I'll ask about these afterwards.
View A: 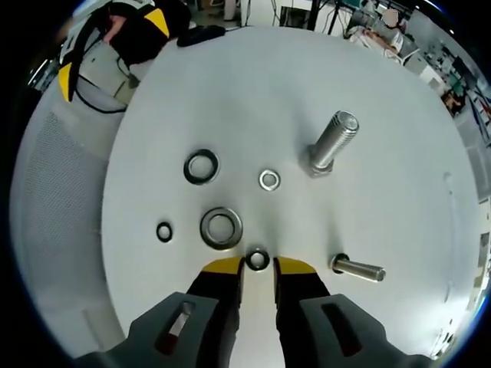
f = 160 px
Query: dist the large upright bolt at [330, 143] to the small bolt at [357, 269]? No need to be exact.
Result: Approximately 0.09 m.
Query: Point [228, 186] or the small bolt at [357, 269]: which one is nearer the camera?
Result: The small bolt at [357, 269].
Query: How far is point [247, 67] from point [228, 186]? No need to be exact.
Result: Approximately 0.18 m.
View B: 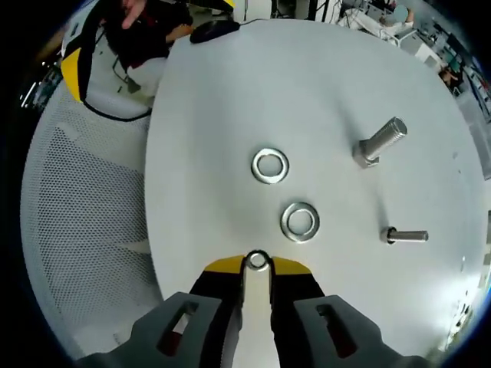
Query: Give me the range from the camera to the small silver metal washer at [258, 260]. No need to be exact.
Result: Approximately 0.13 m.
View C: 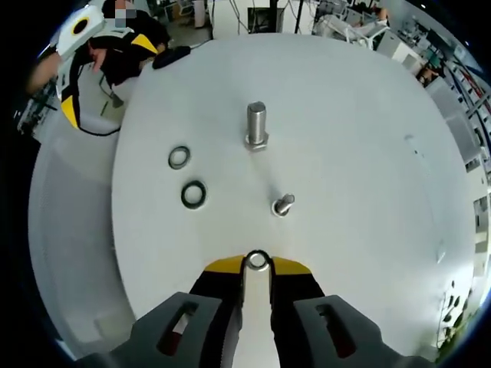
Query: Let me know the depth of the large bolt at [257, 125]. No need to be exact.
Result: Approximately 0.16 m.
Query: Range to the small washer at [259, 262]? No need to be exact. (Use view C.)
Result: Approximately 0.13 m.
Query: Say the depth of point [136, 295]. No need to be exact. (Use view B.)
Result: Approximately 0.12 m.
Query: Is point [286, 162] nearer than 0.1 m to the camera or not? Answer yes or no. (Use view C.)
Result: No.
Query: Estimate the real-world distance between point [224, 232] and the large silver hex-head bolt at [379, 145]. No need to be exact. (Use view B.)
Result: Approximately 0.16 m.
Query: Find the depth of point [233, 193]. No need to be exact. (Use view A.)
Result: Approximately 0.14 m.
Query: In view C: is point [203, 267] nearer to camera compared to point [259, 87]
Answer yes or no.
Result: Yes.
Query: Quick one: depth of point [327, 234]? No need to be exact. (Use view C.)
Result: Approximately 0.18 m.
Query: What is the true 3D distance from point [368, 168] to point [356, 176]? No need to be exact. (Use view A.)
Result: Approximately 0.02 m.
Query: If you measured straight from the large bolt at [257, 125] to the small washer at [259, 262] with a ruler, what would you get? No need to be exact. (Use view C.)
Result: Approximately 0.13 m.
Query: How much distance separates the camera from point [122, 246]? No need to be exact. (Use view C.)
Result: Approximately 0.17 m.
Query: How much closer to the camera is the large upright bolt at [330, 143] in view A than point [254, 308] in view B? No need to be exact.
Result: 0.02 m.
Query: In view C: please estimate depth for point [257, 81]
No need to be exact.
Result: Approximately 0.25 m.
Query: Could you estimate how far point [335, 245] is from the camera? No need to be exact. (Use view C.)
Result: Approximately 0.17 m.
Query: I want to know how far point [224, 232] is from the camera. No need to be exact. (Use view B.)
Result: Approximately 0.14 m.
